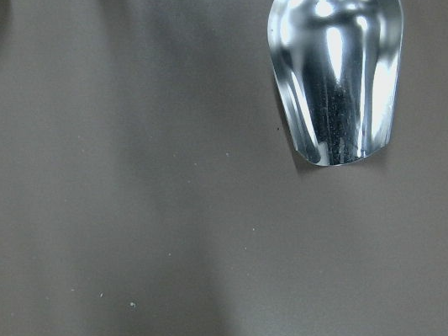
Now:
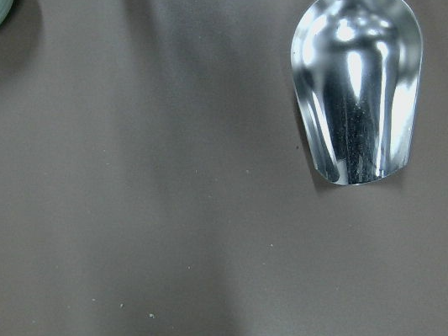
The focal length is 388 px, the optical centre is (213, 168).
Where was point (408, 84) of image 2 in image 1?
[389, 60]
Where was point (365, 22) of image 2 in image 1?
out of view
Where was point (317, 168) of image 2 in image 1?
[297, 149]
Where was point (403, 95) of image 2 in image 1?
[384, 72]
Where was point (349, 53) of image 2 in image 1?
[328, 29]
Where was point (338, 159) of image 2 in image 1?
[319, 140]
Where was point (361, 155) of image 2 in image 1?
[342, 135]
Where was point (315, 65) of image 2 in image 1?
[294, 43]
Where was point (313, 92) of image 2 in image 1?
[292, 71]
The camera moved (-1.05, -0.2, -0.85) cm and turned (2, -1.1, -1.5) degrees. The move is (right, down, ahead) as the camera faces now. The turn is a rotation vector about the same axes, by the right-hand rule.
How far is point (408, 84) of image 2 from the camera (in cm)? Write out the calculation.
In image 1: (389, 60)
Lens distortion: small
With the camera's turn undone = (389, 60) rotated by (-2, 1.1, 1.5) degrees = (399, 78)
Parallax in x = 399 − 408 = -9 px, too small to triangulate
Estimated depth ≈ 28.7 cm
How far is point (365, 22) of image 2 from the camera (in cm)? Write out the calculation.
In image 1: out of view, so can't triangulate
Estimated depth ≈ 28.8 cm
